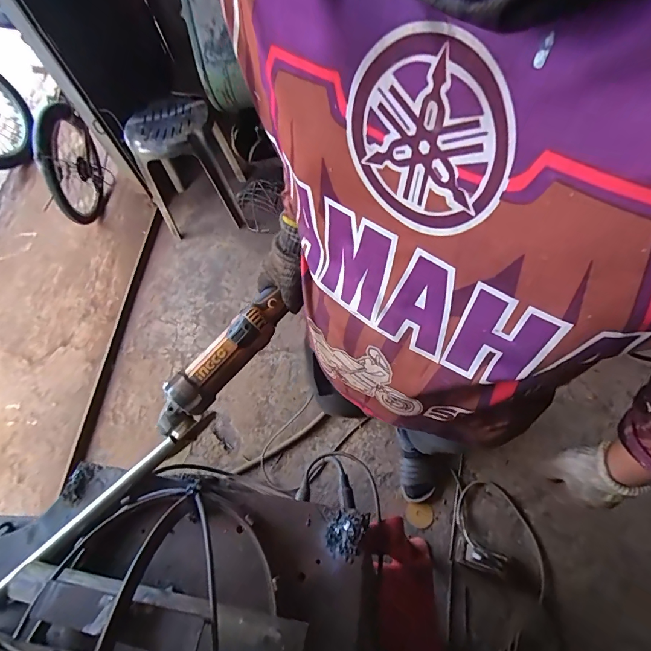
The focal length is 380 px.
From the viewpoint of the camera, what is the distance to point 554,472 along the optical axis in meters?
1.092

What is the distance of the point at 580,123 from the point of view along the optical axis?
14.1 centimetres

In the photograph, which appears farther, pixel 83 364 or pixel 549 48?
pixel 83 364

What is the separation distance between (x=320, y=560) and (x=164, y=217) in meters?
1.690

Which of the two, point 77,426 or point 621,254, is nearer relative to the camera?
point 621,254

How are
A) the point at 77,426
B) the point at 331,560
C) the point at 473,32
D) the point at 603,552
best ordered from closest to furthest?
the point at 473,32
the point at 331,560
the point at 603,552
the point at 77,426

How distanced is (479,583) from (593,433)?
1.756 feet

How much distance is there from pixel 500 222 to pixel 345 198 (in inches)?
3.87

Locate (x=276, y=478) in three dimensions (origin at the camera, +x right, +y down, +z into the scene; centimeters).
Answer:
(-15.2, 47.9, 119.1)

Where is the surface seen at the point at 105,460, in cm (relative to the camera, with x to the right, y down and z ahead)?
(-75.0, 46.0, 129.5)

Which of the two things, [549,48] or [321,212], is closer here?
[549,48]

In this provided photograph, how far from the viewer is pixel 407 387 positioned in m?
0.292

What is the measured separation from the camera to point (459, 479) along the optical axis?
114.0cm

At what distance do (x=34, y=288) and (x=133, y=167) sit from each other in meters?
0.780

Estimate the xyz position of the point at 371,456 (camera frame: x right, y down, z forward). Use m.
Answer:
(0.146, 0.414, 1.203)

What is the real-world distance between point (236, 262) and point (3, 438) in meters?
1.097

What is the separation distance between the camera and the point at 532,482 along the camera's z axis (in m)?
1.118

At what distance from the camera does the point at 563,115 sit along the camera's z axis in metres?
0.143

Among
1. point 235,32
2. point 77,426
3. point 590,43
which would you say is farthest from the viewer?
point 77,426

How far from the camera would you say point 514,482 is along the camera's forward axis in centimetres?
112.4

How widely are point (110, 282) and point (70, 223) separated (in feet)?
2.033

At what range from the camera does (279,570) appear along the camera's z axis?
14.88 inches

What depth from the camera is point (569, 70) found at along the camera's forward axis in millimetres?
135
